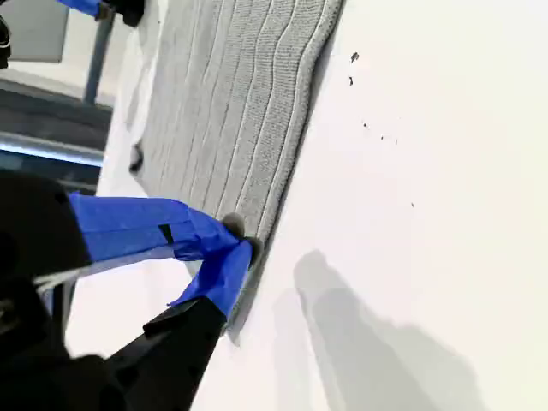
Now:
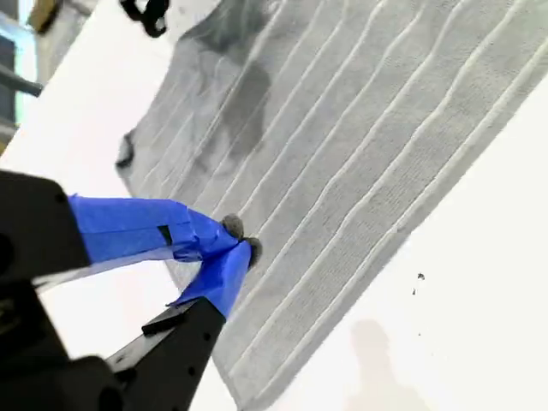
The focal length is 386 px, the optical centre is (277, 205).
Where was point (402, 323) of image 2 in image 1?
[344, 129]
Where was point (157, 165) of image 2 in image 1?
[153, 150]
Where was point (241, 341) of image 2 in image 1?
hidden
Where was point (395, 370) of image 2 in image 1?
[348, 190]
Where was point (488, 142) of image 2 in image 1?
out of view
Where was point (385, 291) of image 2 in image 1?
[322, 108]
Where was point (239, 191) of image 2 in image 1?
[200, 119]
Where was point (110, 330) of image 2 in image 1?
[134, 320]
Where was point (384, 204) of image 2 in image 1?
[302, 19]
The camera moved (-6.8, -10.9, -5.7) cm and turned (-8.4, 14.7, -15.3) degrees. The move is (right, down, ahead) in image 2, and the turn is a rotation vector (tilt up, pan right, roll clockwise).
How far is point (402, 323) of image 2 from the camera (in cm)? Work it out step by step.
In image 1: (344, 129)
Lens distortion: small
Corrected for the turn = (344, 129) rotated by (8.4, -14.7, 15.3) degrees = (272, 78)
Shift in y = 78 - 323 = -245 px
Pixels from centre = 78 - 205 = -127 px
Depth = (focal length × move down - pixels from centre × move ahead) / shift = (386 × (-10.9) - (-127) × (-5.7)) / (-245) = (-4207.4 - 723.9) / (-245) = -4931.3 / (-245) = 20.1 cm
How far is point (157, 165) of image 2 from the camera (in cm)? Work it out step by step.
In image 1: (153, 150)
Lens distortion: small
Corrected for the turn = (153, 150) rotated by (8.4, -14.7, 15.3) degrees = (56, 29)
Shift in y = 29 - 165 = -136 px
Pixels from centre = 29 - 205 = -176 px
Depth = (focal length × move down - pixels from centre × move ahead) / shift = (386 × (-10.9) - (-176) × (-5.7)) / (-136) = (-4207.4 - 1003.2) / (-136) = -5210.6 / (-136) = 38.3 cm
